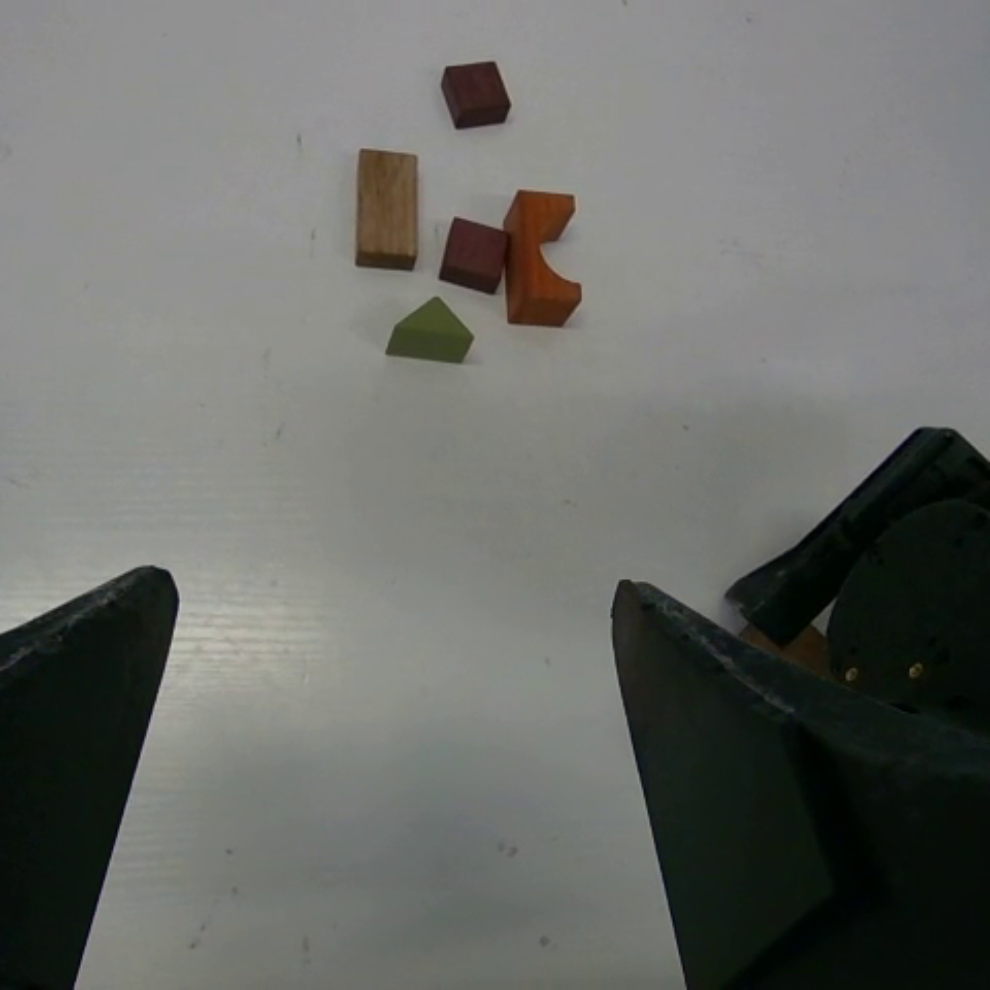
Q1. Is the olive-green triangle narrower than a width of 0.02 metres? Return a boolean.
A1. false

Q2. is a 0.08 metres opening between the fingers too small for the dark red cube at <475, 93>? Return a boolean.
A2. false

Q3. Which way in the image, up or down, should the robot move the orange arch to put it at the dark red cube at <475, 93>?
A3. up

